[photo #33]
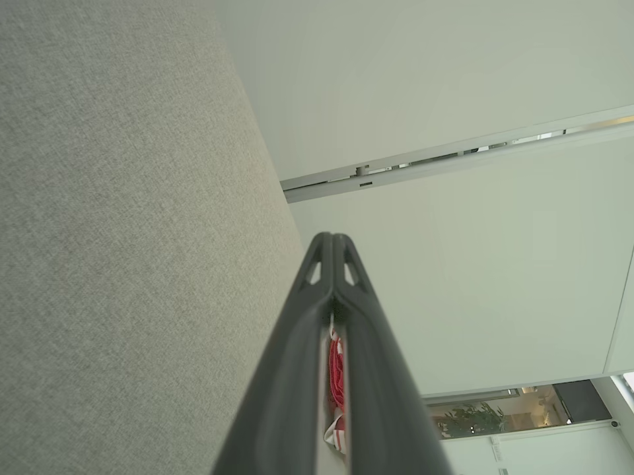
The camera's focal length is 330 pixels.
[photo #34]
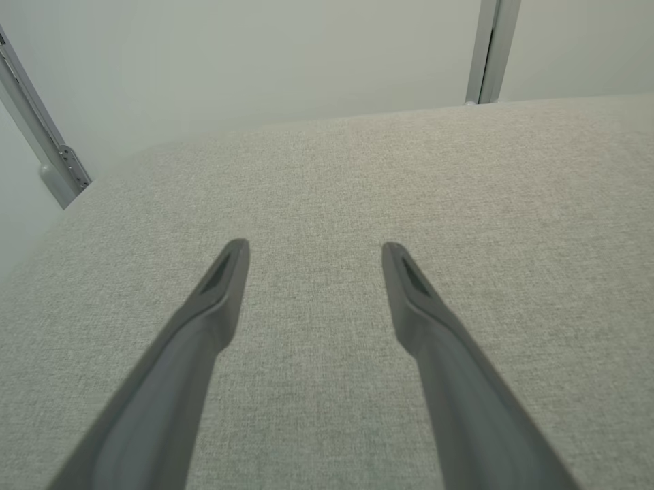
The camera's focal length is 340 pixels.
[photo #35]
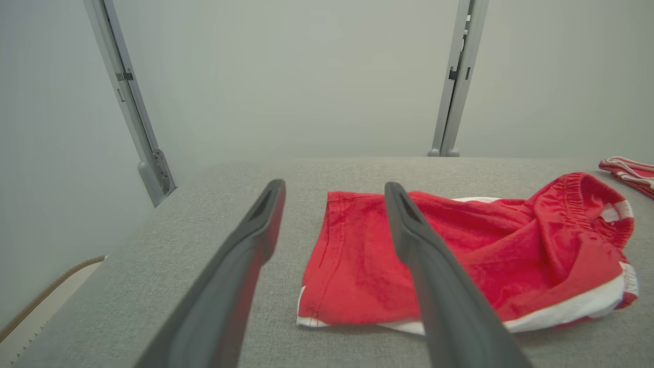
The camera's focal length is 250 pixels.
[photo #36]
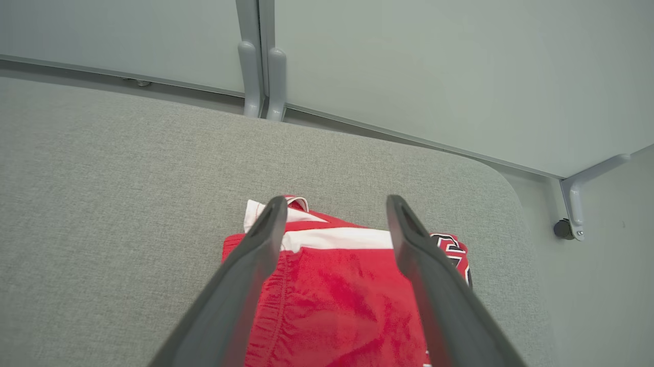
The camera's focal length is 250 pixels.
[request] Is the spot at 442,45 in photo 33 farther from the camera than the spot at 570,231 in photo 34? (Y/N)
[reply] Y
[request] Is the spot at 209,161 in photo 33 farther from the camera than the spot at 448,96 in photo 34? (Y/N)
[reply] N
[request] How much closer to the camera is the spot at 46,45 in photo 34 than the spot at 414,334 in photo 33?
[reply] 56.1 cm
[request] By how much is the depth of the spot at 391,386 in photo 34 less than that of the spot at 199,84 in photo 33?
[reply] 13.2 cm
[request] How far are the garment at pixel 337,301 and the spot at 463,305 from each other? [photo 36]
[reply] 12.5 cm
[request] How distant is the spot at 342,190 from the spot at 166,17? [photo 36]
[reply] 54.0 cm
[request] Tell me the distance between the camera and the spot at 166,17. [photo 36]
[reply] 50.7 cm
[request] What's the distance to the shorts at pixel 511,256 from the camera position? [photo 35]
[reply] 22.0 cm
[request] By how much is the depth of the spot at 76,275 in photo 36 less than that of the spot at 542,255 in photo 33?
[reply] 72.1 cm
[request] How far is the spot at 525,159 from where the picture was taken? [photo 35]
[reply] 49.0 cm
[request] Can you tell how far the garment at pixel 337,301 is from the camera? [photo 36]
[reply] 17.4 cm
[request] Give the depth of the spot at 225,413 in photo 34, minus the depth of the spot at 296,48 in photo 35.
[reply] -55.7 cm
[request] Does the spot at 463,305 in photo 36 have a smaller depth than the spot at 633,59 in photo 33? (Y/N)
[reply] Y
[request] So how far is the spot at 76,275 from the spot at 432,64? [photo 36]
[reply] 66.2 cm
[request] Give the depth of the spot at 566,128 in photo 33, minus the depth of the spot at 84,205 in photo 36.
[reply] 49.4 cm
